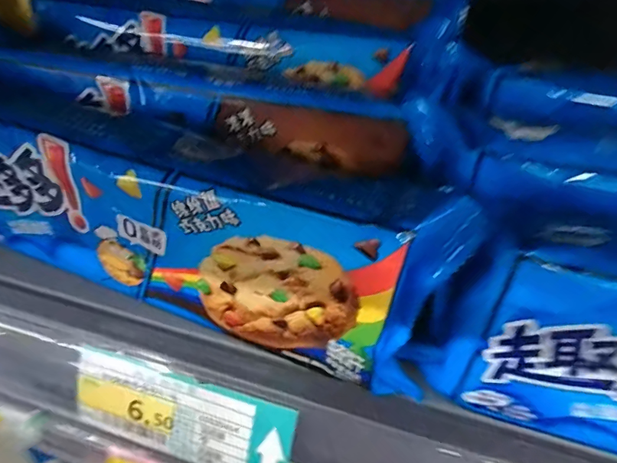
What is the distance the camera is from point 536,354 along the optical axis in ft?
0.43

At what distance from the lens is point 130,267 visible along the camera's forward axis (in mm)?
170

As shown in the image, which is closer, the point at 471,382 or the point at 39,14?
the point at 471,382

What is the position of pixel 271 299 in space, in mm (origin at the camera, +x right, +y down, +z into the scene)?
(-13, 24, 150)

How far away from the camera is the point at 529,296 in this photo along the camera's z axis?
0.12m

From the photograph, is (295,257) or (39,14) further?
(39,14)

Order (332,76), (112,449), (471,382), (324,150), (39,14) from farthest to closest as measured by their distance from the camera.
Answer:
(112,449) → (39,14) → (332,76) → (324,150) → (471,382)

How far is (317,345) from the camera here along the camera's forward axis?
152 millimetres

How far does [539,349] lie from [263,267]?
0.09m

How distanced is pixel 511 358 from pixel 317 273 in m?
0.06

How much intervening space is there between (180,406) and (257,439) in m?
0.03

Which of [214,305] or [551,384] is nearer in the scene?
[551,384]

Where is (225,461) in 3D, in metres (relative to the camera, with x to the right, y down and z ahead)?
(-0.033, 0.092, 0.172)

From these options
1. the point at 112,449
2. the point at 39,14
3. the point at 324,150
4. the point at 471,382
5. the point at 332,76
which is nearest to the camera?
the point at 471,382

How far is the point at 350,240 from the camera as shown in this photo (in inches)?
4.80

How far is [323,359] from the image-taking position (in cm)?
15.4

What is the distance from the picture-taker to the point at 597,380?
0.13m

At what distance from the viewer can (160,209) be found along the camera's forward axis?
14.3 centimetres

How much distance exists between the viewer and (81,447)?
0.46 meters

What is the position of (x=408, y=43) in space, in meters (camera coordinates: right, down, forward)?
(0.042, -0.079, 0.185)

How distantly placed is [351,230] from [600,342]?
0.242ft

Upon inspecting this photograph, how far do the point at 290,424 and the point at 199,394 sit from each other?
0.04 meters

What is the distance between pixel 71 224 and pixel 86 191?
0.03m
